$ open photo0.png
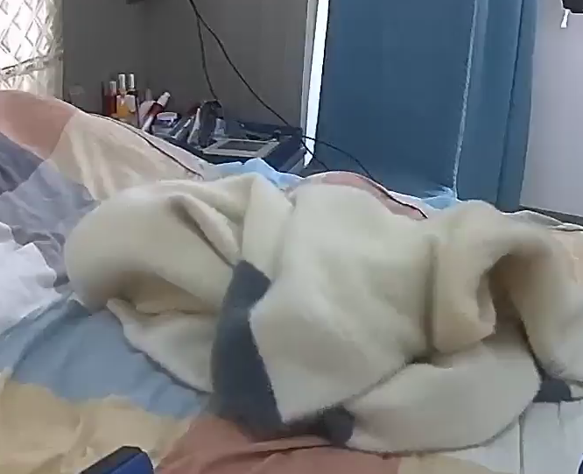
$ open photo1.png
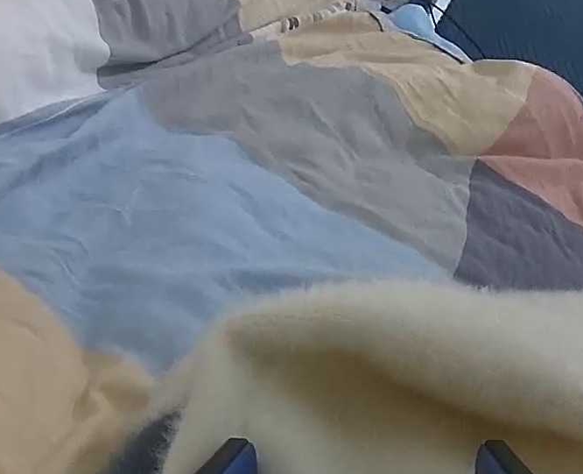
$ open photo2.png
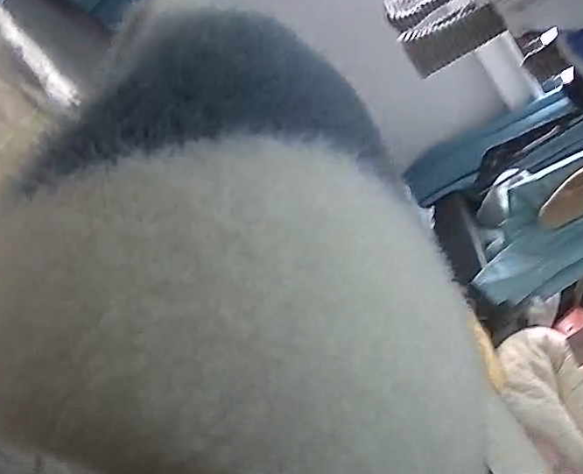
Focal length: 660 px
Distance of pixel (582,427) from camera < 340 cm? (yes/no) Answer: yes
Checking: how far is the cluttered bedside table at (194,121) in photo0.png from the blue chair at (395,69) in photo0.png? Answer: 49.1 cm
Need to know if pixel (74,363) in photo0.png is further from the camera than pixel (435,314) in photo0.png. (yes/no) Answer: yes
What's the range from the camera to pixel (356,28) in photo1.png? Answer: 58.1 cm
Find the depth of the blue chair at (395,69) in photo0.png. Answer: 152.4 cm
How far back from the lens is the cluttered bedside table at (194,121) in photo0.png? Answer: 154.4 cm
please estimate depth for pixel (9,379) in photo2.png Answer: 8.2 cm
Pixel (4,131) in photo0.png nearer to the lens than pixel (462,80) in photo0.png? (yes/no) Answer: yes
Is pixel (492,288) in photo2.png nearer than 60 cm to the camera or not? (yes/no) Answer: no
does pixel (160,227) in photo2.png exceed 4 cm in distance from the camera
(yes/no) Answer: yes
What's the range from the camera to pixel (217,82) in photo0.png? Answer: 164.4 cm
